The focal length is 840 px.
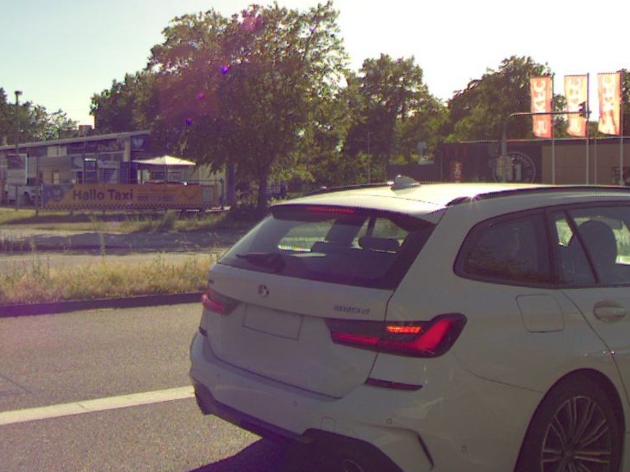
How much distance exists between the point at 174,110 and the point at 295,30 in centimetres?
670

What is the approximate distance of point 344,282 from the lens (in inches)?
140

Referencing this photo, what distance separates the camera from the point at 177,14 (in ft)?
101

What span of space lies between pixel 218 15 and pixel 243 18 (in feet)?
3.39

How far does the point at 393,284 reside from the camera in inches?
140

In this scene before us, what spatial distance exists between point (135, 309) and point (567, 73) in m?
55.8

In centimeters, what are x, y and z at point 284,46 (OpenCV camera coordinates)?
(-128, -753, 3495)

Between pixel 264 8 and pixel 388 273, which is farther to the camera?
pixel 264 8

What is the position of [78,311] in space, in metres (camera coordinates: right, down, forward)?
(-2.49, 0.78, 8.71)

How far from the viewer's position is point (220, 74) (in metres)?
31.8

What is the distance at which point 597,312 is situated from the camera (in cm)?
418

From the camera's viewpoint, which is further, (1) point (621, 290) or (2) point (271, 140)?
(2) point (271, 140)

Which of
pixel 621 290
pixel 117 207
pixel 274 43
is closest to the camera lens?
pixel 621 290

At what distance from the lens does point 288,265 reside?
364cm

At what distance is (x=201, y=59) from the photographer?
29941 mm

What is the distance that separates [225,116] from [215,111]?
265cm

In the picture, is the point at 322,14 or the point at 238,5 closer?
the point at 238,5

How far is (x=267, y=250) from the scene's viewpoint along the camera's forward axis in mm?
3886

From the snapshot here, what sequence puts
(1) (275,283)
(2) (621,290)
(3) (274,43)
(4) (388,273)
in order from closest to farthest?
(4) (388,273) → (1) (275,283) → (2) (621,290) → (3) (274,43)

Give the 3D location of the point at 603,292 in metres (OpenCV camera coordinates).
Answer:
(1.27, 0.24, 4.20)

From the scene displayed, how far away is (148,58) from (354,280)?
29957mm

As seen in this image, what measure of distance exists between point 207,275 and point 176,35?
27984mm

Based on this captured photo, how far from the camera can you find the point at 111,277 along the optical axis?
32.3ft
